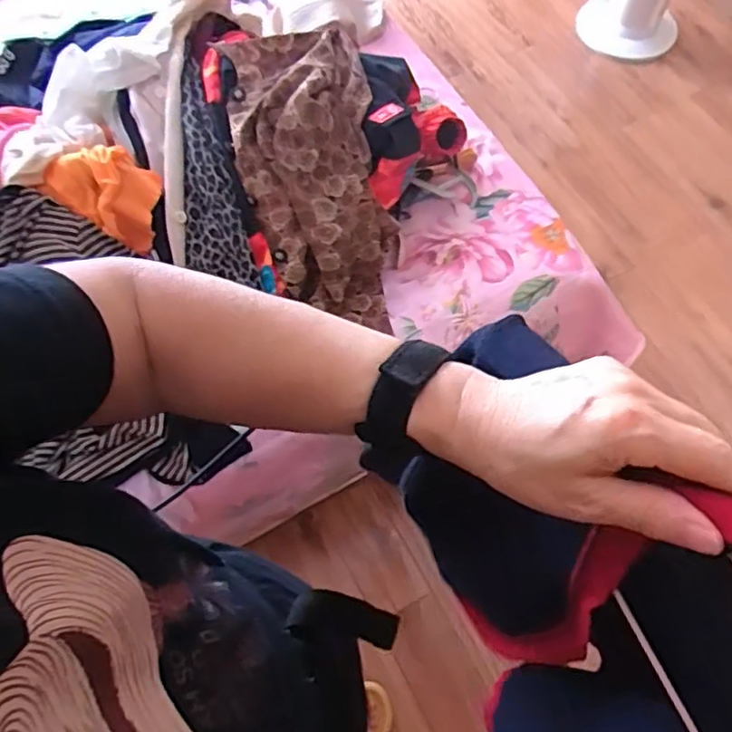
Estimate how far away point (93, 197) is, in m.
0.839
